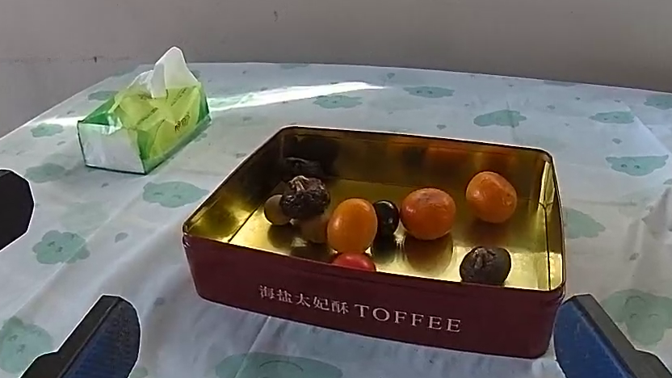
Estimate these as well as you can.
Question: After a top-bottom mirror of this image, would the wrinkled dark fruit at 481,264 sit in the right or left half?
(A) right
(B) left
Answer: (A)

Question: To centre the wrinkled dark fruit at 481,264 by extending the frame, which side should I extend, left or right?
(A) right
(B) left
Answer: (A)

